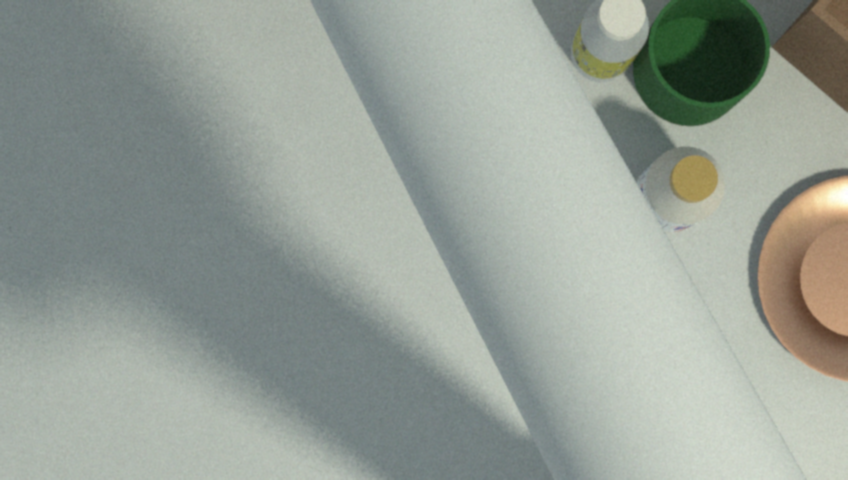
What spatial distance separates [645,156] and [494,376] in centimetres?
19.4

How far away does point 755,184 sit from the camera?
3.847 feet

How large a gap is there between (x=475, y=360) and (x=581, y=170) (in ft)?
1.986

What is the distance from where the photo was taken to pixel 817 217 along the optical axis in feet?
3.806

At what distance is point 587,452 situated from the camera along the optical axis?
0.536 meters

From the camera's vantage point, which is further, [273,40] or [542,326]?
[273,40]

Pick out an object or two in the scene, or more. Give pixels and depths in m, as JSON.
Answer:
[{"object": "bottle", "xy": [682, 187], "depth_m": 1.057}]

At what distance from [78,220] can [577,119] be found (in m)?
0.664

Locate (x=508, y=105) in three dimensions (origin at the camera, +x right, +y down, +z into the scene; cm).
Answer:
(3.0, -4.8, 57.3)

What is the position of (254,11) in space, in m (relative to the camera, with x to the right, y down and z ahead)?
(-0.124, -0.167, 1.183)

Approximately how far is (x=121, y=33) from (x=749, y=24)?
1.478 feet

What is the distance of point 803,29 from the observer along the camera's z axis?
110.2 cm

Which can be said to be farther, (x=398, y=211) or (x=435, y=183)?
(x=398, y=211)

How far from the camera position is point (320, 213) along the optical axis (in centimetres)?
117.0

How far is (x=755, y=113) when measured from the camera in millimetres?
1177

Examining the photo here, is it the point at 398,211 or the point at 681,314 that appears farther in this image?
the point at 398,211

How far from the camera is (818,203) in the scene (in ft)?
3.802

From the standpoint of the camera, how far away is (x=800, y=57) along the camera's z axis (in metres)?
1.153
